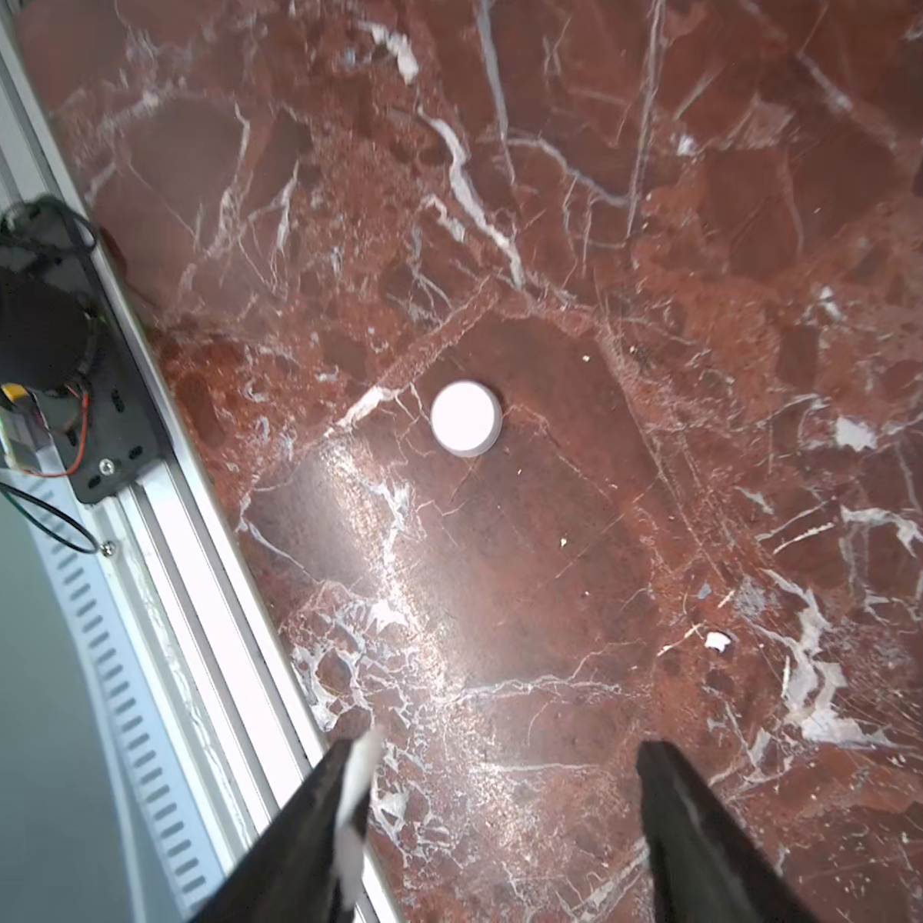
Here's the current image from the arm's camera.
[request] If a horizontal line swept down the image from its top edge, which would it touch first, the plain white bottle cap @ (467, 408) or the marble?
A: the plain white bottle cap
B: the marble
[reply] B: the marble
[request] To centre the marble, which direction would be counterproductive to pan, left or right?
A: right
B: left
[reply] B: left
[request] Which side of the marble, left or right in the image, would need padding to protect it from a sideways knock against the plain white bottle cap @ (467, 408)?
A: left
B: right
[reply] A: left
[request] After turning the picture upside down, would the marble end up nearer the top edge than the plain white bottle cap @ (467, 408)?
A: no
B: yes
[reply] A: no
